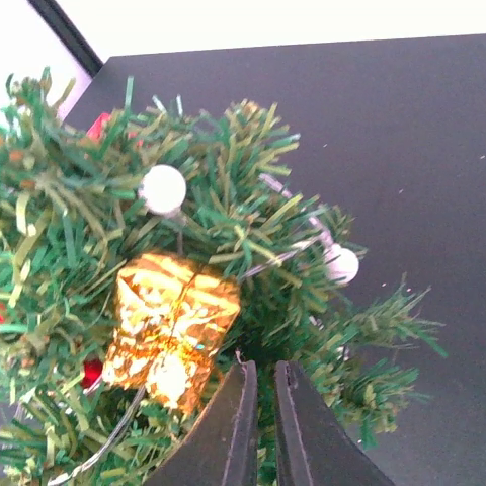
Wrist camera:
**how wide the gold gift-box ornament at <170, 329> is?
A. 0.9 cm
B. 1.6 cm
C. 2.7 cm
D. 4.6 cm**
C.

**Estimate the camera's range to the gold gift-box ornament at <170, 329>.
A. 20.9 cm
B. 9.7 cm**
B.

